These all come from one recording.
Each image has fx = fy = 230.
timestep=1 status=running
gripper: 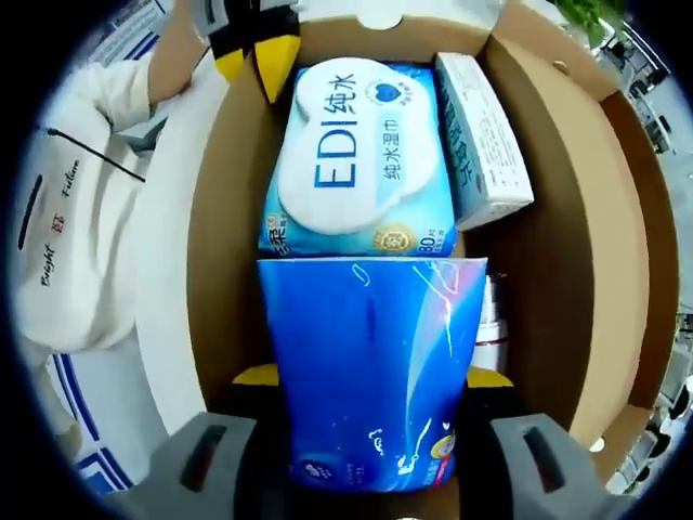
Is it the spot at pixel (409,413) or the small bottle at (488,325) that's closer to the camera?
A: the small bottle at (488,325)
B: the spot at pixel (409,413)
B: the spot at pixel (409,413)

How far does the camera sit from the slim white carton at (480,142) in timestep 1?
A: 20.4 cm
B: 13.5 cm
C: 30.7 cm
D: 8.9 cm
D: 8.9 cm

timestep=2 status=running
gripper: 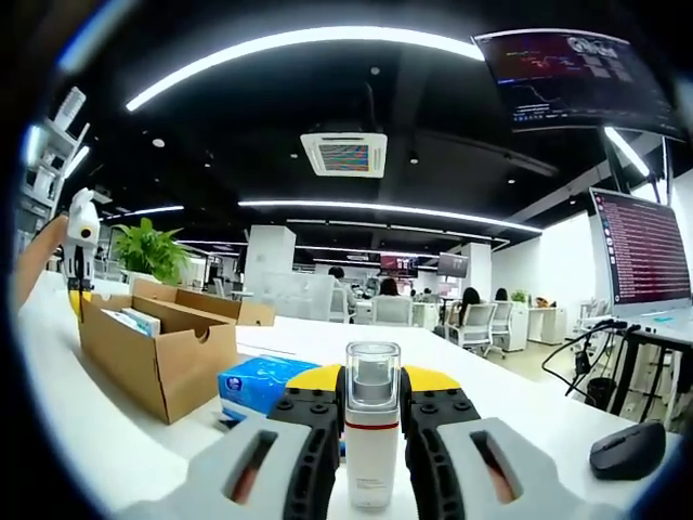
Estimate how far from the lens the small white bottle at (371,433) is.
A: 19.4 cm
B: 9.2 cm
B: 9.2 cm

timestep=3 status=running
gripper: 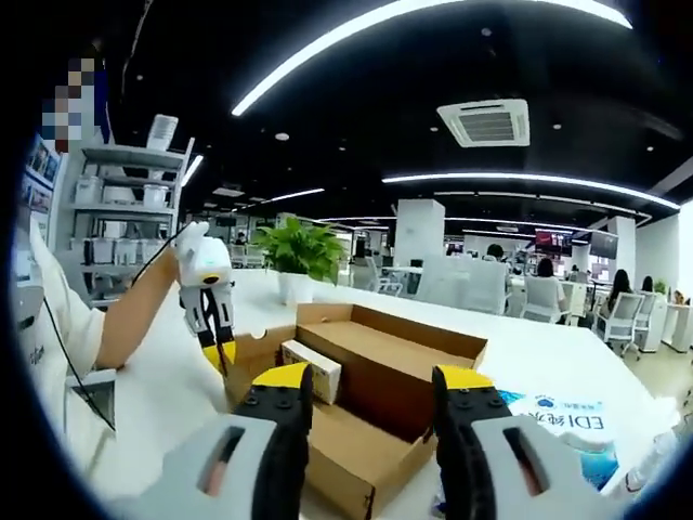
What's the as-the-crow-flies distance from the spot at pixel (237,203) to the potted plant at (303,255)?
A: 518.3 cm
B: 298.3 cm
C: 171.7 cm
A: 518.3 cm

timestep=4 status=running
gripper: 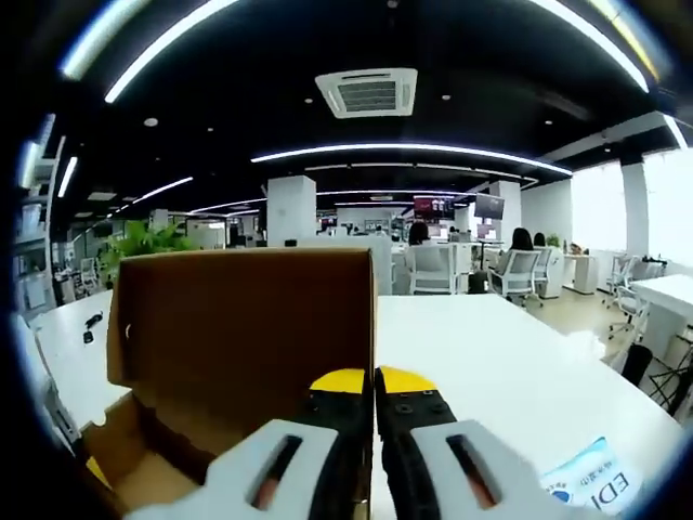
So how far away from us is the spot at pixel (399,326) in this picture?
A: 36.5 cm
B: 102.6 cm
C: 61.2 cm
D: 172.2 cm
C: 61.2 cm

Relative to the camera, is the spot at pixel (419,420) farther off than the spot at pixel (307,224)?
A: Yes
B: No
B: No

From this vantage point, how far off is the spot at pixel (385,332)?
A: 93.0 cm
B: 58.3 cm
B: 58.3 cm

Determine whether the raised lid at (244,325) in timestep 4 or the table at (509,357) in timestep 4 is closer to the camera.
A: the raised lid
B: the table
A: the raised lid

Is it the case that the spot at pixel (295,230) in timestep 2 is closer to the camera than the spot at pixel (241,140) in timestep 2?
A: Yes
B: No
B: No

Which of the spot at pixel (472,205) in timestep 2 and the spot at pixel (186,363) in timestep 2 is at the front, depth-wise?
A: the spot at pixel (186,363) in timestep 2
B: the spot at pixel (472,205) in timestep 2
A: the spot at pixel (186,363) in timestep 2

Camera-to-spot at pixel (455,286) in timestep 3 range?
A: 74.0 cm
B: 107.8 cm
B: 107.8 cm

